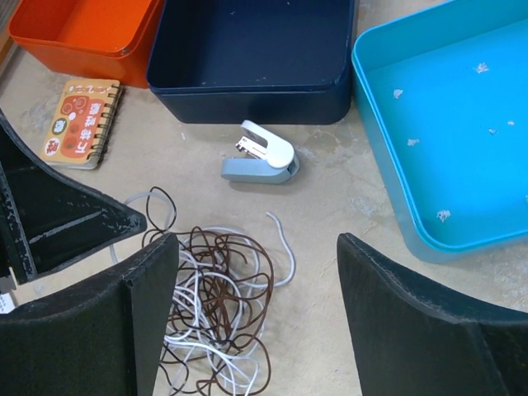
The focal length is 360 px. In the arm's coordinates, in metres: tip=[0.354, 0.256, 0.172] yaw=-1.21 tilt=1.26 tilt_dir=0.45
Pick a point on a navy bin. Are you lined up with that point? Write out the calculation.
Navy bin: at (250, 62)
Where the gripper would land if it went straight down: (310, 287)
Offset right in the picture: about -0.050 m
Offset up in the picture: about 0.231 m
Picture right, in the arm's axes = (cos(yaw), sin(yaw)) = (cos(-1.21), sin(-1.21)) = (0.353, -0.936)
Picture up, in the arm's axes = (-sin(yaw), cos(yaw)) = (0.936, 0.353)
Move = offset right * picture right + offset up * picture up = -0.050 * (0.353, -0.936) + 0.231 * (0.936, 0.353) = (0.199, 0.128) m
Target = tip + move = (0.354, 0.256) + (0.199, 0.128) = (0.553, 0.384) m
Length of the move = sqrt(0.199^2 + 0.128^2) = 0.237 m
Lined up (within 0.02 m)? 0.237 >= 0.02, so no
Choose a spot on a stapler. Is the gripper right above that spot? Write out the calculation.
Stapler: at (272, 167)
Where the gripper would land if it went straight down: (310, 287)
Offset right in the picture: about -0.023 m
Offset up in the picture: about 0.097 m
Picture right, in the arm's axes = (cos(yaw), sin(yaw)) = (cos(-1.21), sin(-1.21)) = (0.353, -0.936)
Picture up, in the arm's axes = (-sin(yaw), cos(yaw)) = (0.936, 0.353)
Move = offset right * picture right + offset up * picture up = -0.023 * (0.353, -0.936) + 0.097 * (0.936, 0.353) = (0.083, 0.056) m
Target = tip + move = (0.354, 0.256) + (0.083, 0.056) = (0.437, 0.312) m
Length of the move = sqrt(0.083^2 + 0.056^2) = 0.100 m
Lined up (within 0.02 m)? 0.100 >= 0.02, so no
